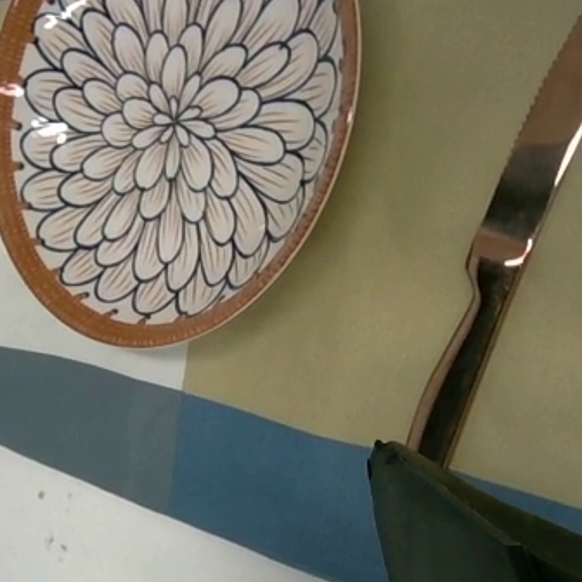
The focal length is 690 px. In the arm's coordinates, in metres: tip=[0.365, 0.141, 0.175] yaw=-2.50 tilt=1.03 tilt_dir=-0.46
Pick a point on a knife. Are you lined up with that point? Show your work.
Knife: pixel (553, 129)
Spot straight below the gripper: (406, 419)
Offset right in the image ≈ 0.054 m
Offset up in the image ≈ 0.099 m
Image right, in the arm's axes = (cos(yaw), sin(yaw)) = (cos(-2.50), sin(-2.50)) = (-0.801, -0.598)
Image up, in the arm's axes = (-sin(yaw), cos(yaw)) = (0.598, -0.801)
Move = offset right × image right + offset up × image up = 0.054 × (-0.801, -0.598) + 0.099 × (0.598, -0.801) = (0.016, -0.112) m
Goal = tip + move = (0.365, 0.141) + (0.016, -0.112) = (0.381, 0.029) m
Length of the move = √(0.016² + (-0.112)²) = 0.113 m
Lined up (within 0.02 m)? 0.113 ≥ 0.02, so no
